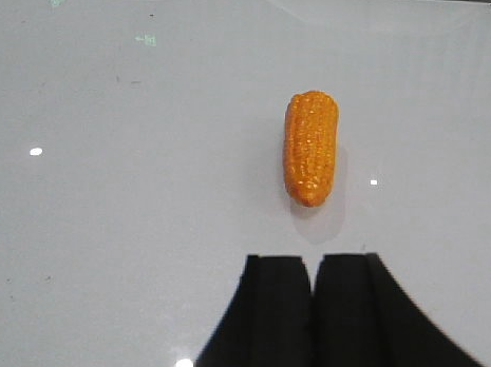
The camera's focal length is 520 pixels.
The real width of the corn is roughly 0.041 meters.
